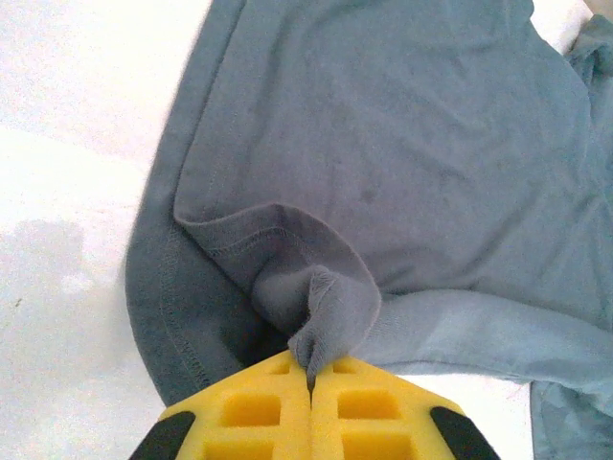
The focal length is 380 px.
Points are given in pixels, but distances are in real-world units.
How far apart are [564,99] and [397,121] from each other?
10.18 inches

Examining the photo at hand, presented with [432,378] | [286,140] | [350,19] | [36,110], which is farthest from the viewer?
[432,378]

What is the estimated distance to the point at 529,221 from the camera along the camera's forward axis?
1.133ft

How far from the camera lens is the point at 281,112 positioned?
0.208 meters

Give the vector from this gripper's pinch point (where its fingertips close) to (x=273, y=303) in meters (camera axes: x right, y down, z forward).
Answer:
(-0.017, -0.001, 0.078)

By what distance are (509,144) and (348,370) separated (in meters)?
0.320

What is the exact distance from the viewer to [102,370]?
6.08 inches

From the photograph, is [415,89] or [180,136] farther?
[415,89]

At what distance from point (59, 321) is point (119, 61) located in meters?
0.112

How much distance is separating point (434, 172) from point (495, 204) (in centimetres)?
8.0

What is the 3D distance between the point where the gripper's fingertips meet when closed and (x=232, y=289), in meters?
0.097

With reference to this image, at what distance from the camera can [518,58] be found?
34.9cm

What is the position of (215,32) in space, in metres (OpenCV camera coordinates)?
(-0.046, -0.100, 0.190)

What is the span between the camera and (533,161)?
35.6cm

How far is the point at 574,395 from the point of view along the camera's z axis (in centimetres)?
38.5

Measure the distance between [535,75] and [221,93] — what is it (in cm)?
33.1

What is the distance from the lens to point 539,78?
0.368 meters

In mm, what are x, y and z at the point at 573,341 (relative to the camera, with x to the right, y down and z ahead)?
(235, 99, 329)

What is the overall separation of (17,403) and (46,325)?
29 mm

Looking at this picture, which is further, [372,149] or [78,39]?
[372,149]

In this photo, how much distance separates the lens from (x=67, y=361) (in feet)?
0.484

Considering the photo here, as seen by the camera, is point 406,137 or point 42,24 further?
point 406,137

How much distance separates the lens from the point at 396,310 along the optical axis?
233 mm

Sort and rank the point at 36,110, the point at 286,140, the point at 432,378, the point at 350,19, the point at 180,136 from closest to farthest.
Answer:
the point at 36,110, the point at 180,136, the point at 286,140, the point at 350,19, the point at 432,378

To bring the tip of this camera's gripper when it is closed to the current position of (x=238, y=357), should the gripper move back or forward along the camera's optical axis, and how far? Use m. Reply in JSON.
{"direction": "forward", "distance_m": 0.082}

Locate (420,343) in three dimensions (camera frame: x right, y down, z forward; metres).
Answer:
(0.075, 0.075, 0.248)

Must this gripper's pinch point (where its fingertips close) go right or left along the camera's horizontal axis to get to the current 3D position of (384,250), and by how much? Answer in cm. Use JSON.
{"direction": "right", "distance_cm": 4.9}
